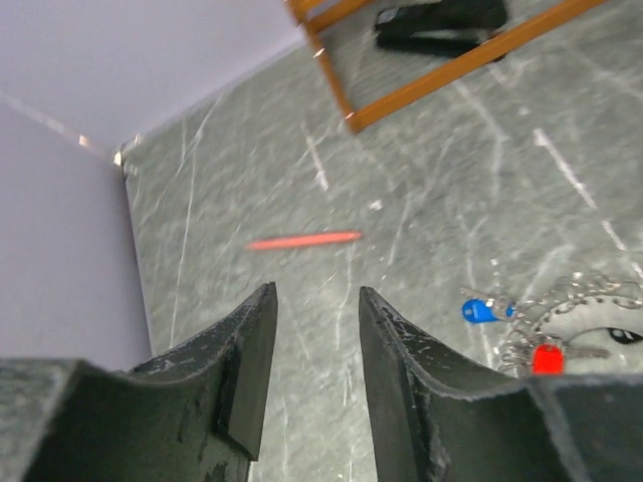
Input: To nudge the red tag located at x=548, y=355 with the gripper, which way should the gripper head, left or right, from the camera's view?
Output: right
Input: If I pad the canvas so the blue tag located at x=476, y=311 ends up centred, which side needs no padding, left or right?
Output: left
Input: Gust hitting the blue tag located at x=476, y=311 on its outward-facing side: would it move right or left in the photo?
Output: left
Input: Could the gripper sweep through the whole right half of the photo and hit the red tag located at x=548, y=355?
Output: yes
